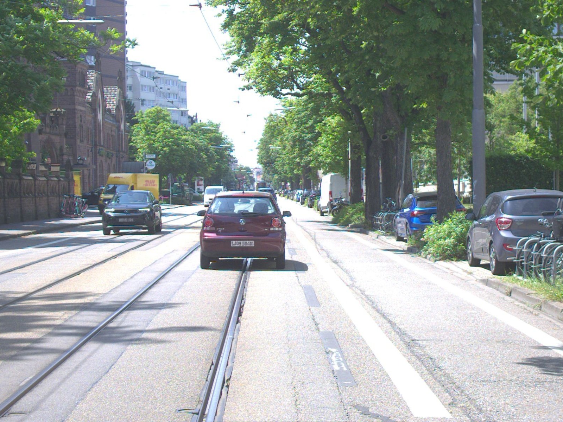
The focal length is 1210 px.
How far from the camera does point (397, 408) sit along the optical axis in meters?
8.57

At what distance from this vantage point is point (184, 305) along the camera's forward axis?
15669 mm

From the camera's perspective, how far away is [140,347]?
459 inches

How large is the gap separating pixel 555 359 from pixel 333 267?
40.3 feet

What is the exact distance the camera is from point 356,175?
230 ft

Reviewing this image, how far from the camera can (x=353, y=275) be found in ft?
68.3

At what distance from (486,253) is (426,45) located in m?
6.89

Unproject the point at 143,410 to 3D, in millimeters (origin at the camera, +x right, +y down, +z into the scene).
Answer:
(-953, 1371, 8342)

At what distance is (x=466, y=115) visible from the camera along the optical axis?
93.1 ft

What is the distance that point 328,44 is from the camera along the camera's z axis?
46798mm

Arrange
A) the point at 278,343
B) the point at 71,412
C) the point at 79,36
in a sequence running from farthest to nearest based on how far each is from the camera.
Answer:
the point at 79,36 → the point at 278,343 → the point at 71,412

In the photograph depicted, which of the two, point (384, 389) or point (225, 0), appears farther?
point (225, 0)

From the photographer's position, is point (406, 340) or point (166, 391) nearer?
point (166, 391)

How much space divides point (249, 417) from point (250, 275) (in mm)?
12561

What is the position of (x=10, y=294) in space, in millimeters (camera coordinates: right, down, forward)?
(-3971, 1211, 17715)

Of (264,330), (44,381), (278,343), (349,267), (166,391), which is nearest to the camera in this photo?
(166,391)

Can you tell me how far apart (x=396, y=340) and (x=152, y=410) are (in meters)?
4.35

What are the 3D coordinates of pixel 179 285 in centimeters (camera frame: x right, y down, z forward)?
(-160, 116, 1905)

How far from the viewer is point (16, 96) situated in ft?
172

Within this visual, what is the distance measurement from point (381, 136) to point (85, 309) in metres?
36.6

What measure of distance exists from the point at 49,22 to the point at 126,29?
3.34 meters

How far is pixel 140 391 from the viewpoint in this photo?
9.09 meters

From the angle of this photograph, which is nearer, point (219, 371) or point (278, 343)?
point (219, 371)
